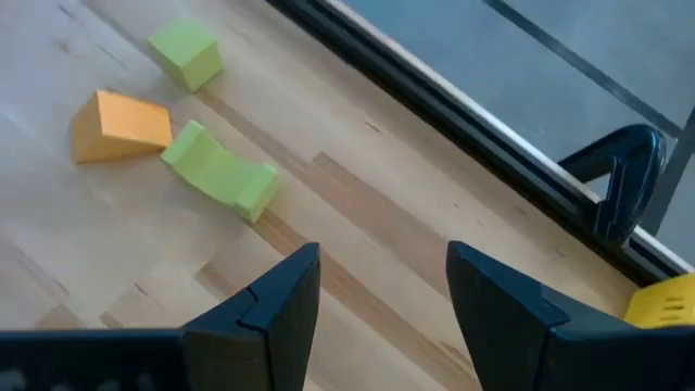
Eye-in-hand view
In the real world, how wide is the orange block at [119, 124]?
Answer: 0.038 meters.
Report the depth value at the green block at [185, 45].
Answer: 0.220 meters.
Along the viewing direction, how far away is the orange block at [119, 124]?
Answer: 0.204 meters.
